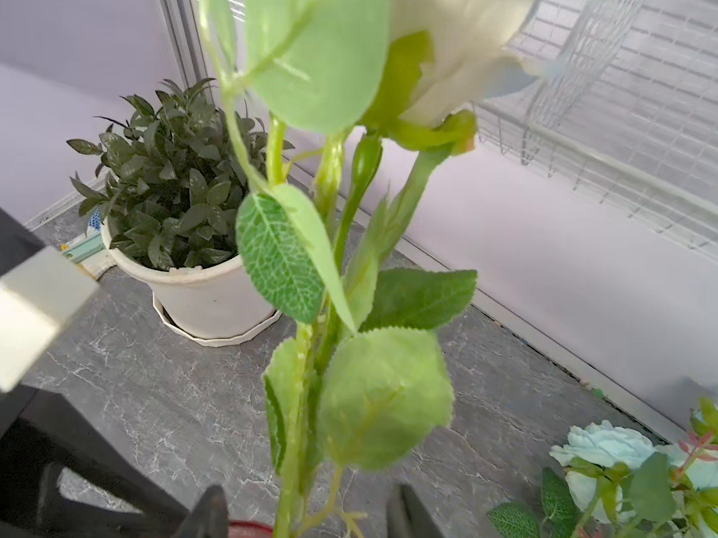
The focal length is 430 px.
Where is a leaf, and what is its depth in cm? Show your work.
Pixel: (387, 390)
Edges: (318, 399), (453, 399)
Size in pixels = 453 − 318 = 135 px
True size ≈ 3.8 cm
Depth = focal length × true size ÷ size in pixels = 430 × 3.8 ÷ 135 = 12.1 cm
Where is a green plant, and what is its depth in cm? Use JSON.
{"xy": [167, 202], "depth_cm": 36.8}
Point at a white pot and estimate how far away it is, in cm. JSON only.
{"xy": [213, 303], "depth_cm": 38.4}
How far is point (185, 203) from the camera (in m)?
0.37
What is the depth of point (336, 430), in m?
0.13
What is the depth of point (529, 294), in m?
0.45
